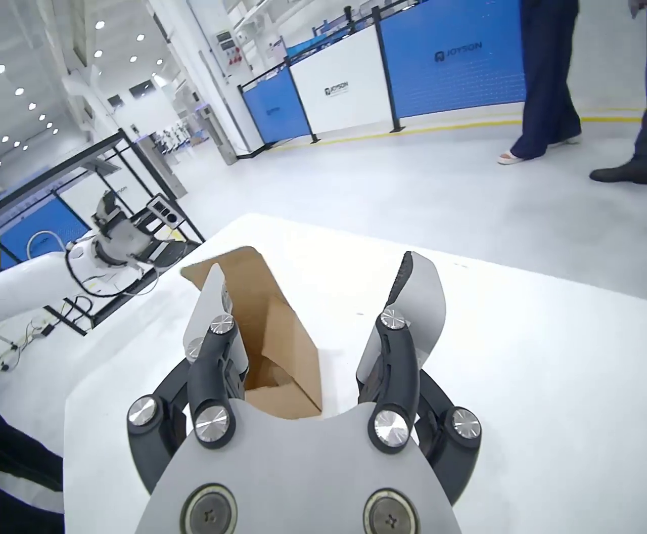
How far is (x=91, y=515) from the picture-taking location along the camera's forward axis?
0.267 metres

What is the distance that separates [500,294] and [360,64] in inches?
126.47

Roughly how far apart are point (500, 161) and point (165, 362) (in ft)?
7.158

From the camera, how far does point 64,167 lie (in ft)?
3.416

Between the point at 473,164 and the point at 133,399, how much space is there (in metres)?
2.229

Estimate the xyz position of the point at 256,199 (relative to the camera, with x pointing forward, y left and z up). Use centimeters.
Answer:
(295.3, 56.3, 79.9)

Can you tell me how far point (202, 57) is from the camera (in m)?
3.401

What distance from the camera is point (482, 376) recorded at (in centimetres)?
21.5

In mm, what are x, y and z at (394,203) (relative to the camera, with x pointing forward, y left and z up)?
(1739, -674, 459)

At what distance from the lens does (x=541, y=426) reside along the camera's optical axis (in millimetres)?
171

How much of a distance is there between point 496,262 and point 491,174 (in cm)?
84.8

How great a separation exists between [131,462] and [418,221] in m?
1.613

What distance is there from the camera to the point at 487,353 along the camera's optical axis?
22.7 cm

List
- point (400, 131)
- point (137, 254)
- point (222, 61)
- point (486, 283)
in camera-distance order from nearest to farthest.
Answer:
point (486, 283) < point (137, 254) < point (400, 131) < point (222, 61)

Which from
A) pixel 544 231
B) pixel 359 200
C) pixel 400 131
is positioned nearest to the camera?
pixel 544 231

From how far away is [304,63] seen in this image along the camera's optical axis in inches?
114.40

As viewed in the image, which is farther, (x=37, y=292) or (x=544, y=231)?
(x=544, y=231)

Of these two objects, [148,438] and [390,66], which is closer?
[148,438]

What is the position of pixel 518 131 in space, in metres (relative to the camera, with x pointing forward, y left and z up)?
(1.725, -1.747, 1.078)

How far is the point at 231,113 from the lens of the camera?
3878 millimetres

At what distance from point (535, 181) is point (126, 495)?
2.048 metres

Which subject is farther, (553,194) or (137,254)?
(553,194)

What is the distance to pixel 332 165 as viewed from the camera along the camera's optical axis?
2800 mm
